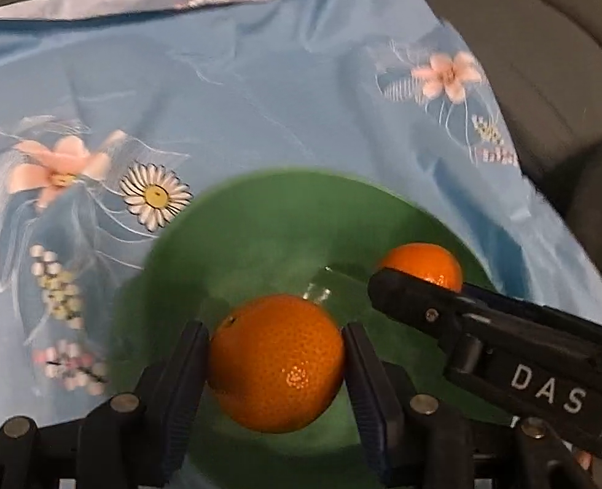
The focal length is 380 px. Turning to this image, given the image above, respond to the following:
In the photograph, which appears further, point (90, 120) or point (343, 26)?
point (343, 26)

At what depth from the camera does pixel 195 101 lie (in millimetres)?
373

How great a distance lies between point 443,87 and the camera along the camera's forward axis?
1.724 ft

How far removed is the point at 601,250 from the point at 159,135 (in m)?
0.583

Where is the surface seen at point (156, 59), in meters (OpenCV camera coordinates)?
(-0.175, -0.229, 0.400)

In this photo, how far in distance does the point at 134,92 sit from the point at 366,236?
286 mm

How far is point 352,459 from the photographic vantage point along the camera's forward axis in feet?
0.632

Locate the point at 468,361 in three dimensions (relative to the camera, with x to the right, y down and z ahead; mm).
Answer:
(44, 31, 88)

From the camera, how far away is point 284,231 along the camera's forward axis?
250 millimetres

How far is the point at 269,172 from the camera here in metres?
0.225

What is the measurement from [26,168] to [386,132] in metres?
0.405

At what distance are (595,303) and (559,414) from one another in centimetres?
49.6

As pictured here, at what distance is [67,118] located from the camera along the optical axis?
0.296 meters

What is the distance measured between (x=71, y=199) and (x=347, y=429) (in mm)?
232

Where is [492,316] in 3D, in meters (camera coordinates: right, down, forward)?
(0.053, 0.020, 0.093)

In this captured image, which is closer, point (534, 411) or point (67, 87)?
point (534, 411)

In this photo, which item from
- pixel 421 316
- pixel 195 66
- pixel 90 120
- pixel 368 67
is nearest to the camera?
pixel 421 316

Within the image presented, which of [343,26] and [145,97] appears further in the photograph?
[343,26]

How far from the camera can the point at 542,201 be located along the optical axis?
47.7 cm

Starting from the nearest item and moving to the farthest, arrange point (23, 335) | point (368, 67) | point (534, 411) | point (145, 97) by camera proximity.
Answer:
point (534, 411), point (23, 335), point (145, 97), point (368, 67)

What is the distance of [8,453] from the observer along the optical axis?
5.0 centimetres

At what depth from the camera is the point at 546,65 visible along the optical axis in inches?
20.63

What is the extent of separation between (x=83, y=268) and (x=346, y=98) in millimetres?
406
